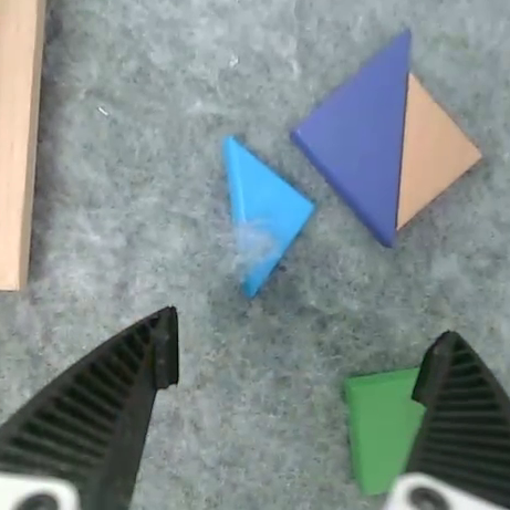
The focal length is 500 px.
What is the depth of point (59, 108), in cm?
15.0
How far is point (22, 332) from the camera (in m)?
0.152
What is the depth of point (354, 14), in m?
0.155
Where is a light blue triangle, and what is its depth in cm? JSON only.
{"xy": [263, 211], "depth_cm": 14.7}
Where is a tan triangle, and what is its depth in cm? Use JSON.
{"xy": [434, 152], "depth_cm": 15.1}
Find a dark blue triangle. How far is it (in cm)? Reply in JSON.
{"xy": [363, 141], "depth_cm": 15.0}
